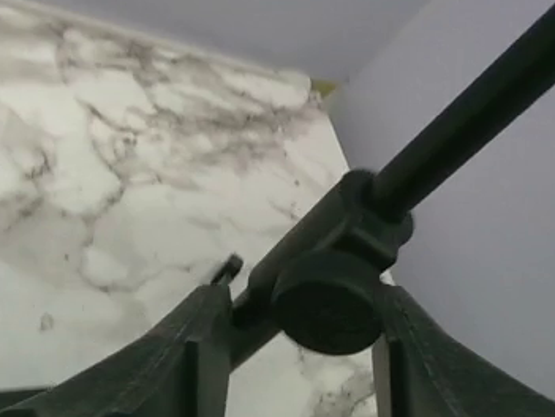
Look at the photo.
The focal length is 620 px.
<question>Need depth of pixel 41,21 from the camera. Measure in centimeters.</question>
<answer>around 32.6 cm</answer>
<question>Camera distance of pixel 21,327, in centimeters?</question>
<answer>around 23.8 cm</answer>
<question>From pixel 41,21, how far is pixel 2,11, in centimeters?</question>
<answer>around 1.9 cm</answer>
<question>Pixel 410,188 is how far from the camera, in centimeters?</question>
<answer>around 12.6 cm</answer>
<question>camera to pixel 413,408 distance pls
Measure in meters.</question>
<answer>around 0.092 m</answer>
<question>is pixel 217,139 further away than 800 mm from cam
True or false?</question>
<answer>false</answer>
